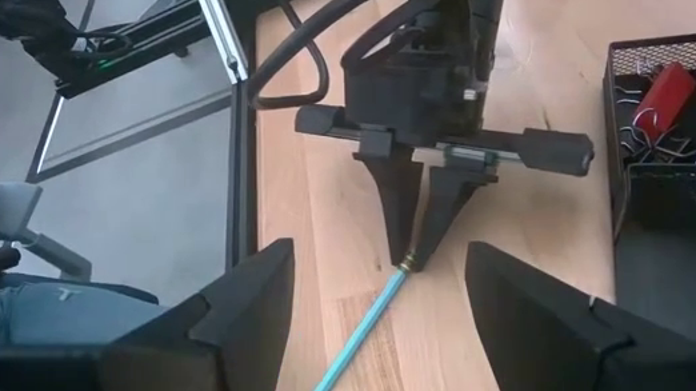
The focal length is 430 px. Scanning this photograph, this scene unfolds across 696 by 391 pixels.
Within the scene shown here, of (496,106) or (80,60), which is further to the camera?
(80,60)

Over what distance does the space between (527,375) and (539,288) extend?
0.054 ft

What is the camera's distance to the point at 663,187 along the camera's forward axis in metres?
0.23

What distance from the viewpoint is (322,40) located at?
44.6cm

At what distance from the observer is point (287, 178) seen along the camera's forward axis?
367mm

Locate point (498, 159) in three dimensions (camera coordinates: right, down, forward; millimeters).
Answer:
(85, -20, 247)

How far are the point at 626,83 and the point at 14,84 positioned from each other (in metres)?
3.75

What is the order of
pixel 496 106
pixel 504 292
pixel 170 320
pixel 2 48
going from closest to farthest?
1. pixel 170 320
2. pixel 504 292
3. pixel 496 106
4. pixel 2 48

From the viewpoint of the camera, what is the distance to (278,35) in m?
0.48

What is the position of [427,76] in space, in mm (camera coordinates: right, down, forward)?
(40, -60, 221)

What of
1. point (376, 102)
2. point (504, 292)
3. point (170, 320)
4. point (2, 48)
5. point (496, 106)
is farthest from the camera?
point (2, 48)

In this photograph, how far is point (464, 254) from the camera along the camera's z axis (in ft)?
0.92

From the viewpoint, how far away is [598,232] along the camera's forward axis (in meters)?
0.26

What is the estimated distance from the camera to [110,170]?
188.3cm

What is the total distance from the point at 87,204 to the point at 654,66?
2.02 meters

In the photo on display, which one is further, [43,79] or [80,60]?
[43,79]

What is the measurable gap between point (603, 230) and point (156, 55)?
53.1 cm

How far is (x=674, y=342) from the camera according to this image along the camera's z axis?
0.203 ft

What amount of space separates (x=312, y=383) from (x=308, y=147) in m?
0.19

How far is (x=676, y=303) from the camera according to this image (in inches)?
8.88

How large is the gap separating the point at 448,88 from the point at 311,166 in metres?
0.17

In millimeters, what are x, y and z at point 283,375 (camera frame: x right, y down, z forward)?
(-42, 116, 281)

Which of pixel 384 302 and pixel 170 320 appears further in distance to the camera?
pixel 384 302
